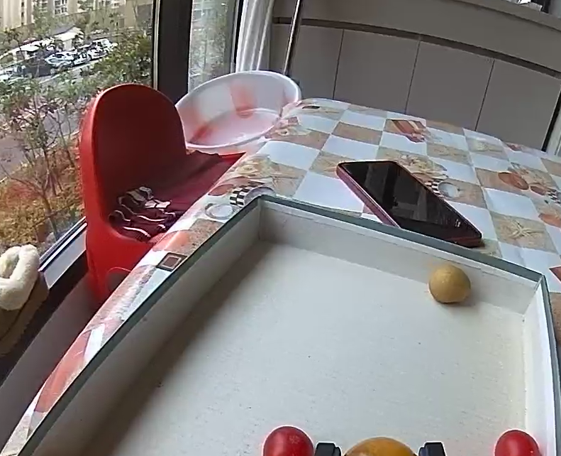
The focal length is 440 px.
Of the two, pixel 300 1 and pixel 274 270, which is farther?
pixel 300 1

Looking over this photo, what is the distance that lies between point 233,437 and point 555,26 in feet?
5.718

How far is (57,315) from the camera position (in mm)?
891

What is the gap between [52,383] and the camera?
0.209 meters

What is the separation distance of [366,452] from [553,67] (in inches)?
69.76

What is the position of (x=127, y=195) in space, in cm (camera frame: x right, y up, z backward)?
(-33.4, 8.4, -92.0)

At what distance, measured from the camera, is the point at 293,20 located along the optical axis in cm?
151.5

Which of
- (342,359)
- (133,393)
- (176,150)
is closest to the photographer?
(133,393)

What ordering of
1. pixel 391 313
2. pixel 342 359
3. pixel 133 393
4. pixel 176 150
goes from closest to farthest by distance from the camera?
pixel 133 393 < pixel 342 359 < pixel 391 313 < pixel 176 150

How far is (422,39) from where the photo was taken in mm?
1501

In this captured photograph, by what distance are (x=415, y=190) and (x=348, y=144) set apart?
0.493 ft

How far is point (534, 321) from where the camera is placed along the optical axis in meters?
0.240

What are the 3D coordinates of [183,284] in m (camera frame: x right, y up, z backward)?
(-0.056, -0.030, -0.246)

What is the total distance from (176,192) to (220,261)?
0.704 meters

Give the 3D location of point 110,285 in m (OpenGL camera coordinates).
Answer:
(-0.380, -0.105, -0.923)

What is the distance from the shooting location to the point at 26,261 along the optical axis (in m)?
0.784

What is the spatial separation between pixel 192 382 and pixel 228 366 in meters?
0.021

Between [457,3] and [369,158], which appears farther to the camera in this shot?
[457,3]

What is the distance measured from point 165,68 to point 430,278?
126.4cm

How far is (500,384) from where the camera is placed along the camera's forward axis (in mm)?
212

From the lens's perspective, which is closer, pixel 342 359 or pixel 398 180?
pixel 342 359

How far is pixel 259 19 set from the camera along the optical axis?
1.581 metres

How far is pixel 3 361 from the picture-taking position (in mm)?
710
